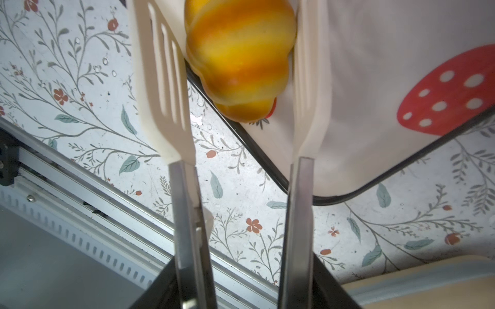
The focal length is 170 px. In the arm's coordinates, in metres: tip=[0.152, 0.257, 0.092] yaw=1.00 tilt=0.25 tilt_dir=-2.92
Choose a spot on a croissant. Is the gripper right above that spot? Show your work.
Croissant: pixel (239, 58)
Going straight down, the gripper lands at: (261, 181)
Gap right in the picture ≈ -0.008 m
Gap up in the picture ≈ 0.094 m
Picture right, in the arm's axes = (cos(yaw), sin(yaw)) = (cos(1.00), sin(1.00)) = (0.540, 0.841)
Picture up, in the arm's axes = (-sin(yaw), cos(yaw)) = (-0.841, 0.540)
Move = gap right × picture right + gap up × picture up = -0.008 × (0.540, 0.841) + 0.094 × (-0.841, 0.540) = (-0.083, 0.044) m
Goal = tip + move = (0.152, 0.257) + (-0.083, 0.044) = (0.069, 0.301) m
Distance to move = √((-0.083)² + 0.044²) = 0.094 m
Lined up (within 0.02 m)? 0.094 ≥ 0.02, so no
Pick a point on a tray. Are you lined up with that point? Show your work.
Tray: pixel (361, 93)
Going straight down, the gripper lands at: (261, 181)
Gap right in the picture ≈ 0.074 m
Gap up in the picture ≈ 0.079 m
Picture right, in the arm's axes = (cos(yaw), sin(yaw)) = (cos(1.00), sin(1.00)) = (0.540, 0.841)
Picture up, in the arm's axes = (-sin(yaw), cos(yaw)) = (-0.841, 0.540)
Move = gap right × picture right + gap up × picture up = 0.074 × (0.540, 0.841) + 0.079 × (-0.841, 0.540) = (-0.026, 0.105) m
Goal = tip + move = (0.152, 0.257) + (-0.026, 0.105) = (0.126, 0.362) m
Distance to move = √((-0.026)² + 0.105²) = 0.108 m
Lined up (within 0.02 m)? 0.108 ≥ 0.02, so no
